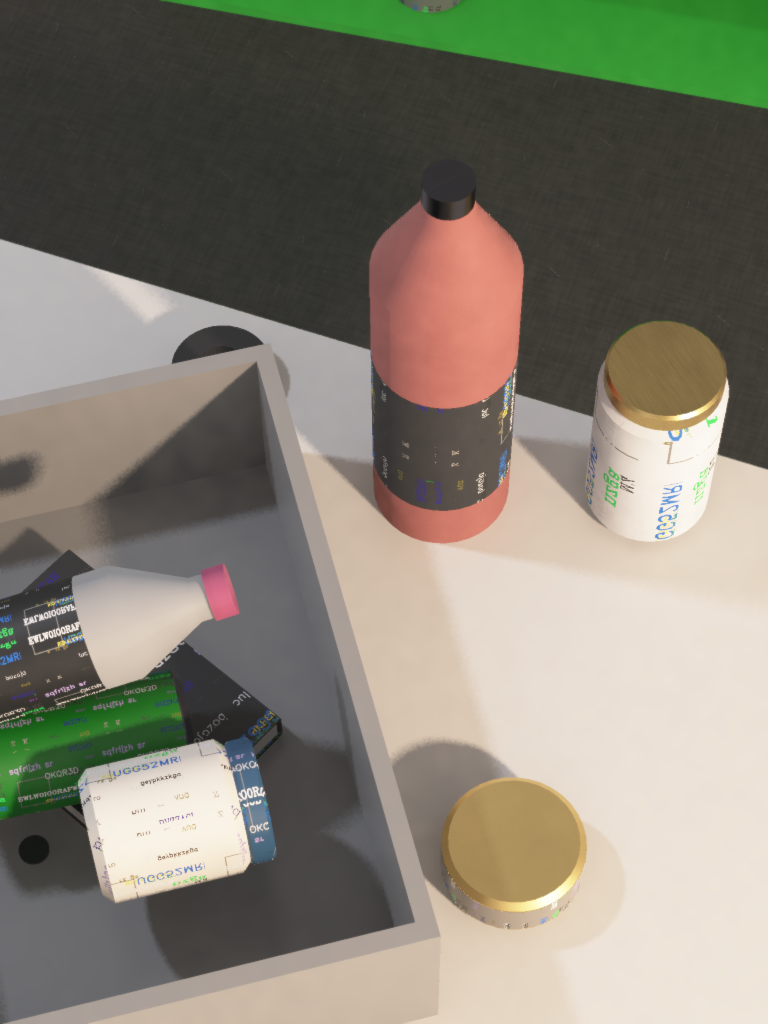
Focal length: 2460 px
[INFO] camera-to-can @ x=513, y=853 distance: 142 centimeters
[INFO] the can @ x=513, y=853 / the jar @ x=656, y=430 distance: 27 centimeters
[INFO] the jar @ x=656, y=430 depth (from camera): 147 centimeters
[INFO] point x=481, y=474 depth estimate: 152 centimeters
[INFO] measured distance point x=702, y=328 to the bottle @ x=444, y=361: 132 centimeters
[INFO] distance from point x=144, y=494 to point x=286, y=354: 14 centimeters
